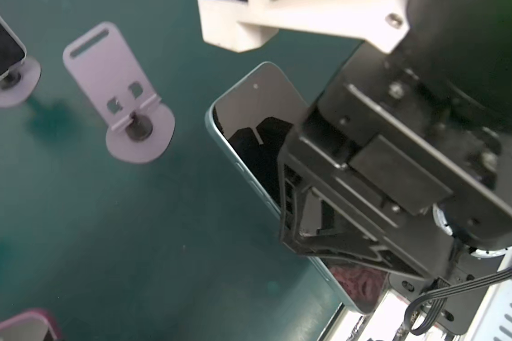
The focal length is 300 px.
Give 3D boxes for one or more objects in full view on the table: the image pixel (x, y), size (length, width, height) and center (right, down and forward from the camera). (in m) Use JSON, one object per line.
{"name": "pink phone stand", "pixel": [141, 127], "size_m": [0.080, 0.070, 0.110], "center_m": [-0.135, -0.066, 0.310]}

